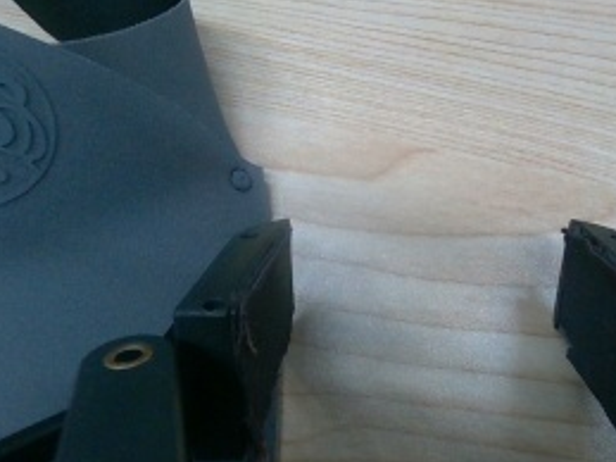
- How much distance lies between the spot at <600, 194> and the spot at <593, 353>, point to point? In cm, please.
- About 5.7 cm.
- Compute the depth of the spot at <600, 194> in camera coordinates. In cm, please.
- The camera is 11.9 cm from the spot at <600, 194>.
- Which is the more distant of the spot at <593, 353> and the spot at <155, 320>?
- The spot at <155, 320>, it's more distant.
- Ranking the spot at <32, 279> and the spot at <462, 155> by distance from the camera, which comes out farther?
- The spot at <462, 155> is further.
- Range to the spot at <291, 210>? In cm, please.
- About 12.8 cm.
- How far apart, point to point, are the spot at <155, 320> and the spot at <319, 329>? In cm, please.
- About 3.4 cm, straight-line.
- How far from the spot at <462, 155> is the spot at <291, 210>? In cm, please.
- They're about 4.6 cm apart.
- depth from camera for the spot at <319, 329>
In cm, please.
- It's about 11.2 cm away.
